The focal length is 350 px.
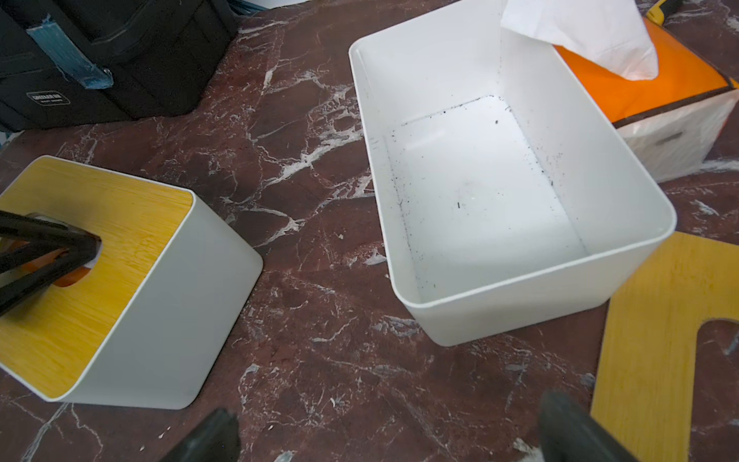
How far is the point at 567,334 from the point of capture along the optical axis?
22.1 cm

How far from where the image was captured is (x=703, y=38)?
288mm

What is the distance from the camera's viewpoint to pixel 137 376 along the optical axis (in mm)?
224

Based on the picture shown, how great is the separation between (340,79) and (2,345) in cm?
35.0

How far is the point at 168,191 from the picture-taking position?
0.822 feet

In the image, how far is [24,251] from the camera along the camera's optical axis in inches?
10.01

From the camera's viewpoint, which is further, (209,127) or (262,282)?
(209,127)

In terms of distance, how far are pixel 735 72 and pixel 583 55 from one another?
0.196 m

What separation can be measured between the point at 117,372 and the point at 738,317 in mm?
361

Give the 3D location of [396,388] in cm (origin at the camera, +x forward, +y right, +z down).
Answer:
(23.8, 1.9, 9.7)

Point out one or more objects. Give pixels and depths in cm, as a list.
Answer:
- orange tissue pack [654,83]: 19.2 cm

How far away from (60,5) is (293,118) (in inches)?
9.28

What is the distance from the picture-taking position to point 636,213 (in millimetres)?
169

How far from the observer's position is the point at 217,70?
50.0cm

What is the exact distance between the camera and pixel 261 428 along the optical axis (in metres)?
0.254

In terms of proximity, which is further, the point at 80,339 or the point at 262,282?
the point at 262,282

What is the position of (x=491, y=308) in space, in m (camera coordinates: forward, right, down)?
(0.179, 0.063, 0.037)

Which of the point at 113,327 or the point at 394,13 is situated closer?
the point at 113,327
